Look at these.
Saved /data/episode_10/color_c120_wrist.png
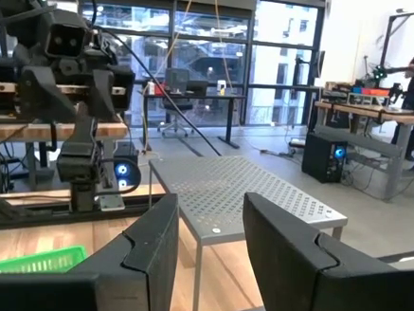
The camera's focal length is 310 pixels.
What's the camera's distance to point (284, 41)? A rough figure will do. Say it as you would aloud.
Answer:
Sixteen feet
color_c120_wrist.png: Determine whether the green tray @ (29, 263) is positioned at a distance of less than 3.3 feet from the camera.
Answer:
Yes
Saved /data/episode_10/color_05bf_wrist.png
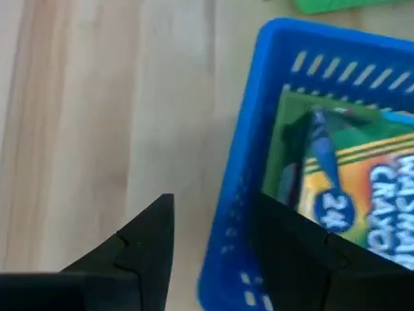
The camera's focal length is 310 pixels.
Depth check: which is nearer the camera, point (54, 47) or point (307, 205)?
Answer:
Point (307, 205)
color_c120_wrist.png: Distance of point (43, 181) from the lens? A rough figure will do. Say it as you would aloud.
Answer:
Eight feet
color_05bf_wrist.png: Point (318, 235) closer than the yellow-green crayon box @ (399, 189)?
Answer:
Yes
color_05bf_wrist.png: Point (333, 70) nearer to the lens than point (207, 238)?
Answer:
Yes
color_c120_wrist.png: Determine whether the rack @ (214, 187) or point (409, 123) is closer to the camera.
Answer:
The rack @ (214, 187)
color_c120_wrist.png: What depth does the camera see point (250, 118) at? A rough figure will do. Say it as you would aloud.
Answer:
Sixteen feet
